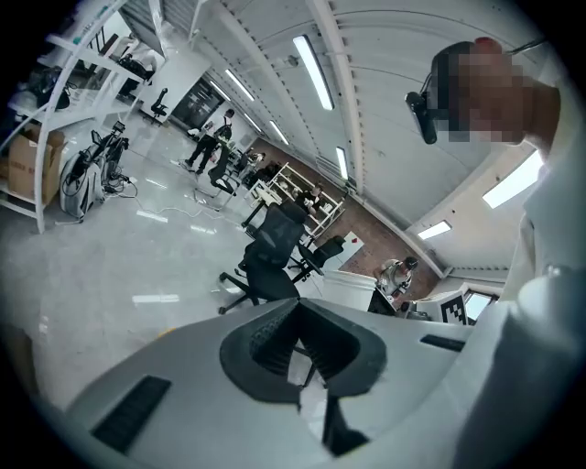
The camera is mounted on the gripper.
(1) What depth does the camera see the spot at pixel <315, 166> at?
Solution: 5.0 meters
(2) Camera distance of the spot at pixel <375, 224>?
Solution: 4.1 meters
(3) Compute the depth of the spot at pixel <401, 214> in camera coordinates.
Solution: 3.4 meters
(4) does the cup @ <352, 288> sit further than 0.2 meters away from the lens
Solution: no
